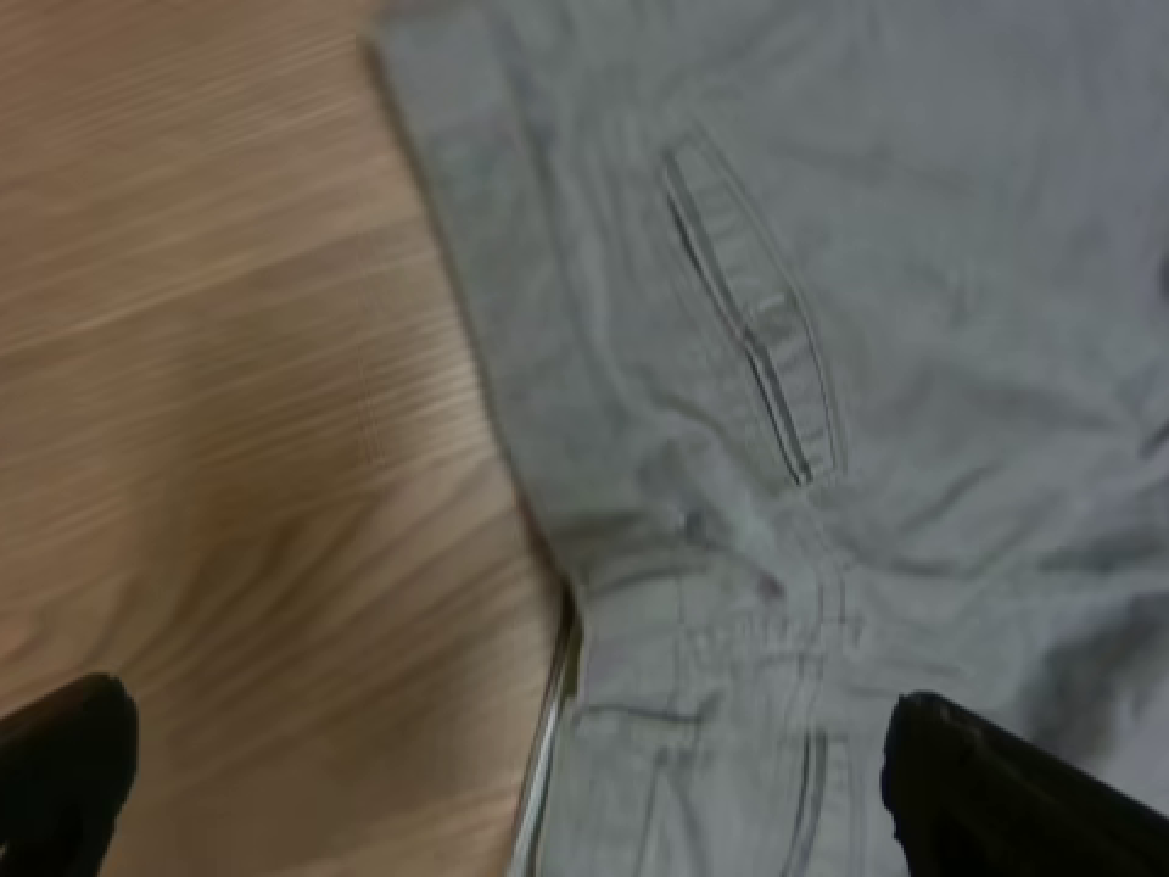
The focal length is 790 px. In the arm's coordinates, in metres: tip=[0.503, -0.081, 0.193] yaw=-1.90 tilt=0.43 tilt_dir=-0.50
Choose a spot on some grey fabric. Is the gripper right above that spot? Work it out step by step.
Grey fabric: pixel (865, 235)
Where the gripper would land: (469, 512)
Error right in the picture ~ 0.150 m
Error up in the picture ~ 0.106 m
Picture right, in the arm's axes = (cos(yaw), sin(yaw)) = (cos(-1.90), sin(-1.90)) = (-0.323, -0.946)
Picture up, in the arm's axes = (-sin(yaw), cos(yaw)) = (0.946, -0.323)
Move = error right * picture right + error up * picture up = 0.150 * (-0.323, -0.946) + 0.106 * (0.946, -0.323) = (0.052, -0.176) m
Goal = tip + move = (0.503, -0.081) + (0.052, -0.176) = (0.555, -0.257) m
Length of the move = sqrt(0.052**2 + (-0.176)**2) = 0.184 m
Lined up (within 0.02 m)? 0.184 >= 0.02, so no
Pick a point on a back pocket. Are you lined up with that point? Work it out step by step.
Back pocket: pixel (741, 266)
Where the gripper would land: (469, 512)
Error right in the picture ~ 0.101 m
Error up in the picture ~ 0.093 m
Picture right, in the arm's axes = (cos(yaw), sin(yaw)) = (cos(-1.90), sin(-1.90)) = (-0.323, -0.946)
Picture up, in the arm's axes = (-sin(yaw), cos(yaw)) = (0.946, -0.323)
Move = error right * picture right + error up * picture up = 0.101 * (-0.323, -0.946) + 0.093 * (0.946, -0.323) = (0.055, -0.126) m
Goal = tip + move = (0.503, -0.081) + (0.055, -0.126) = (0.558, -0.207) m
Length of the move = sqrt(0.055**2 + (-0.126)**2) = 0.137 m
Lined up (within 0.02 m)? 0.137 >= 0.02, so no
